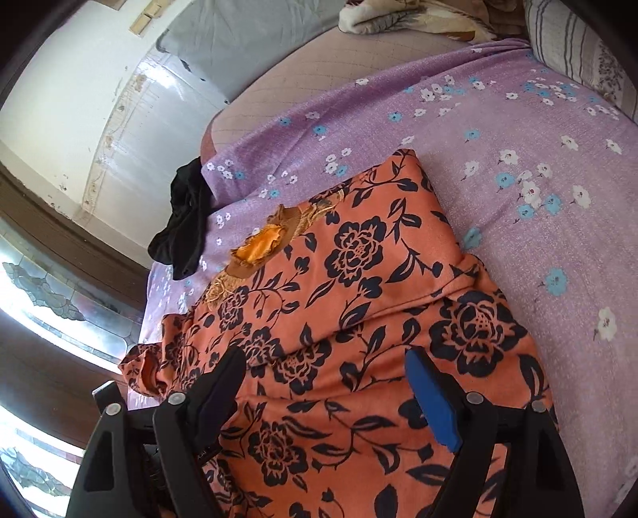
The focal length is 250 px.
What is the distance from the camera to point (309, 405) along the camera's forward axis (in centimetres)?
16.9

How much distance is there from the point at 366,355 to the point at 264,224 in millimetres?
305

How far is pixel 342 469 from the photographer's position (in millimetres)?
148

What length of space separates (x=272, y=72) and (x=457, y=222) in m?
0.522

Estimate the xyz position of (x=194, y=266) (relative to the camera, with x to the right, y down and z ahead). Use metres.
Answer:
(-0.310, -0.034, 0.530)

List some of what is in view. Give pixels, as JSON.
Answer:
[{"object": "sheet", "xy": [538, 239]}]

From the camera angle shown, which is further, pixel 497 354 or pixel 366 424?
pixel 366 424

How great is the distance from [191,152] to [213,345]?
1.685 m

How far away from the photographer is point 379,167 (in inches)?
9.83

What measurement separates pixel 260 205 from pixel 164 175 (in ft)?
2.635

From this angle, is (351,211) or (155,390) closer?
(351,211)

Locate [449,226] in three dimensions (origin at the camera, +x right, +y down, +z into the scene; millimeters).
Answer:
(105, -45, 181)

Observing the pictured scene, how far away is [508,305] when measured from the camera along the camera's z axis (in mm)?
134

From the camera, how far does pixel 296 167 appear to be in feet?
1.387

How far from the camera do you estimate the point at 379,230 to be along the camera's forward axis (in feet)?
0.747

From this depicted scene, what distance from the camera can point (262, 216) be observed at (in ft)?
1.398

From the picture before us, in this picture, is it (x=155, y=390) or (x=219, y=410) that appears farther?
(x=155, y=390)

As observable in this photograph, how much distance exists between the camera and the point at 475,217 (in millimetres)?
185
